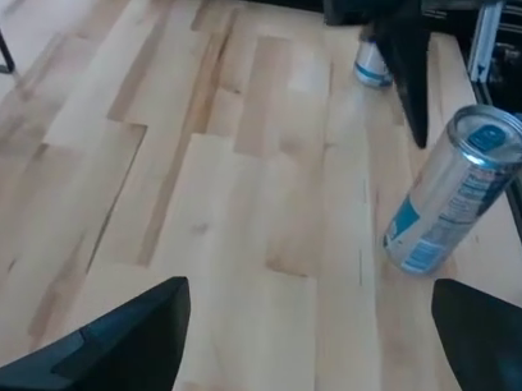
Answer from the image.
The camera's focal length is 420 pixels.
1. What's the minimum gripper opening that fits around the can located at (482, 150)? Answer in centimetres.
4.9
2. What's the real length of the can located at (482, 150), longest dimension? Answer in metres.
0.136
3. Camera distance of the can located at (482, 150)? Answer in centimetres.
24.7
